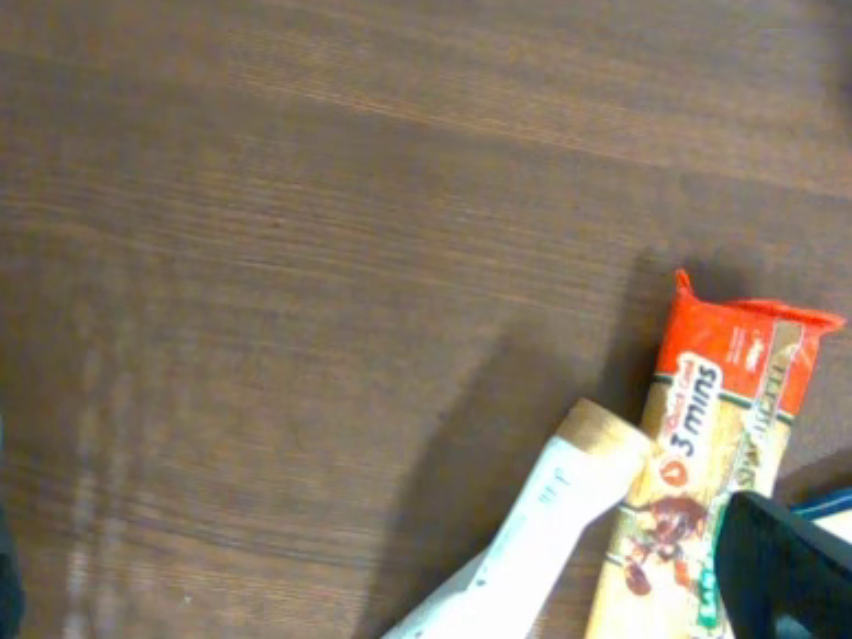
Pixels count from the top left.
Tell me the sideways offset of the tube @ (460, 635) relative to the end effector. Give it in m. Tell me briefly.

The side offset from the fingertips to the tube @ (460, 635) works out to 0.047 metres right.

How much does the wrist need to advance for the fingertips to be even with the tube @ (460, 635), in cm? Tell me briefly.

The approach depth from the fingertips to the tube @ (460, 635) is about 18.6 centimetres.

